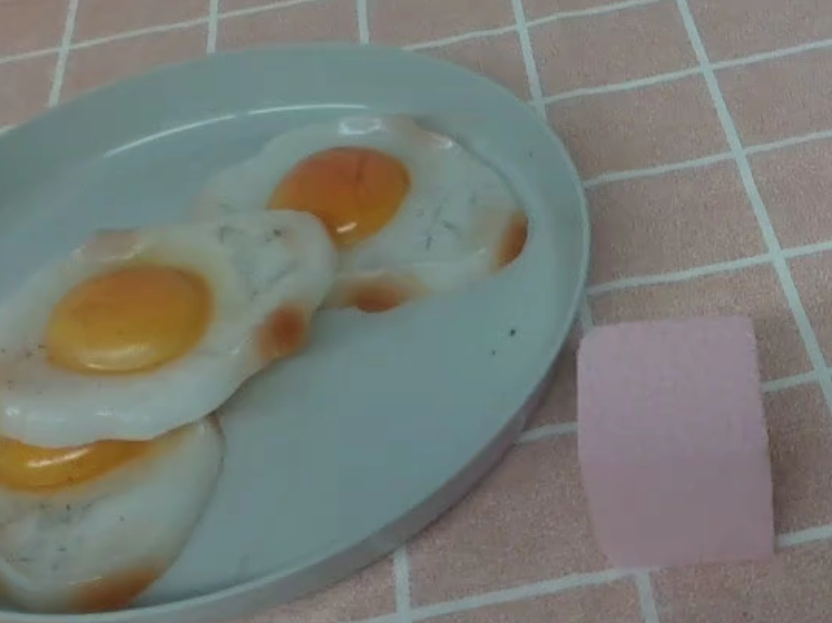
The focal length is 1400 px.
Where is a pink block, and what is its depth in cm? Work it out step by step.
Pixel: (672, 406)
Endpoints: (662, 322), (683, 563)
Apparent span = sqrt((683 - 662)^2 + (563 - 322)^2) = 242 px
Physical span ≈ 4.7 cm
Distance = focal length * physical span / apparent span = 1400 * 4.7 / 242 = 27.2 cm
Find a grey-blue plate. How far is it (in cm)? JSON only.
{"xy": [377, 421], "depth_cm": 31.1}
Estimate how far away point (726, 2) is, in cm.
41.1
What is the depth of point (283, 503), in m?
0.30
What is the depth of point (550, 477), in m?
0.29
